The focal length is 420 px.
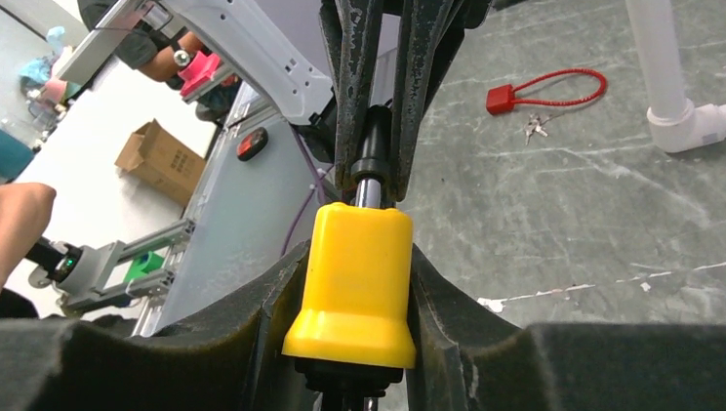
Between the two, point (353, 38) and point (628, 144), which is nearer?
point (353, 38)

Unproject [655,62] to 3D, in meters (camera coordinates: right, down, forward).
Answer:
(0.224, -0.109, 0.314)

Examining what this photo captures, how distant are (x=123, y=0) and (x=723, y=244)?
1.030 meters

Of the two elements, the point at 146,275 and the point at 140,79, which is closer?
the point at 146,275

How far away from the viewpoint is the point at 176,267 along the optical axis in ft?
2.827

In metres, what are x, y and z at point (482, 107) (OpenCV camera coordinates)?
(0.163, -0.133, 0.572)

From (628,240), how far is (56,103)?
10.827ft

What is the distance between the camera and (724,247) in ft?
1.045

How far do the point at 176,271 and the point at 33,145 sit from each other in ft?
7.699

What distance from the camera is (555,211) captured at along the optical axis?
0.423 meters

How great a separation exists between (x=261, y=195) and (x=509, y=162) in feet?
1.588

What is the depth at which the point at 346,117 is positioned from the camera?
110mm

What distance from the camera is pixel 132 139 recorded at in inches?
109.15

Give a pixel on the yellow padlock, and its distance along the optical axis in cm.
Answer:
[353,282], 9.3 cm

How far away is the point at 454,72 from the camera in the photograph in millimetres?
657

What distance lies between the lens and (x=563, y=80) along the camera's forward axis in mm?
509

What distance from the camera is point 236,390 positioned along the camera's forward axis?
0.222ft

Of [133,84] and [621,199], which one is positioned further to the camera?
[133,84]
